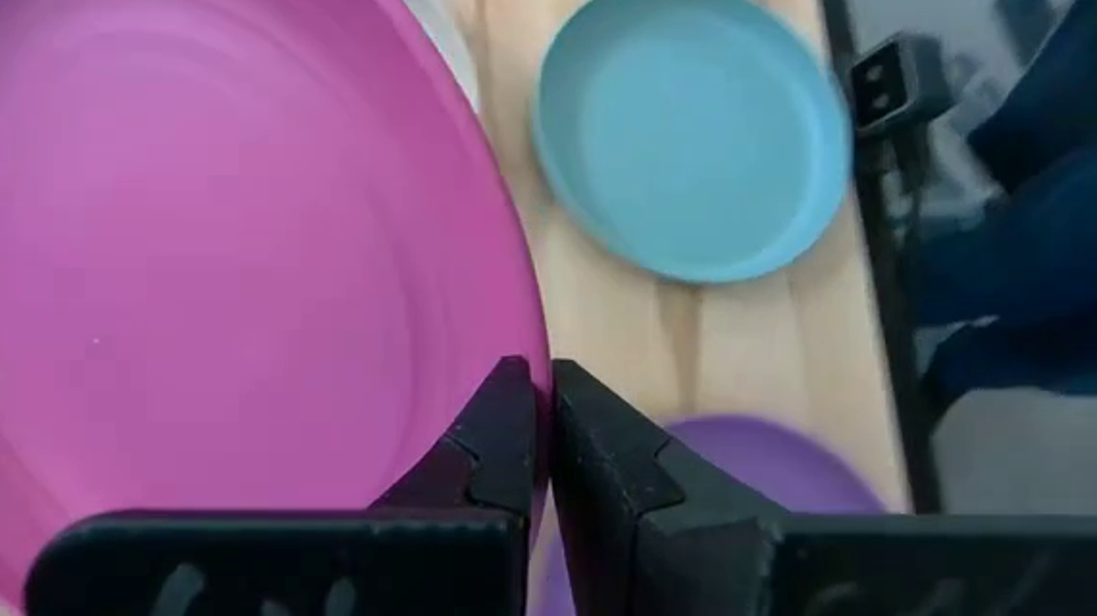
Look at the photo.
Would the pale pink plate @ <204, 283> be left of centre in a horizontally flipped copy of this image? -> no
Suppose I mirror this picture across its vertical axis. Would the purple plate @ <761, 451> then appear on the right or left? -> left
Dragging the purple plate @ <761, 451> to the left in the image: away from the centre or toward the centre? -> toward the centre
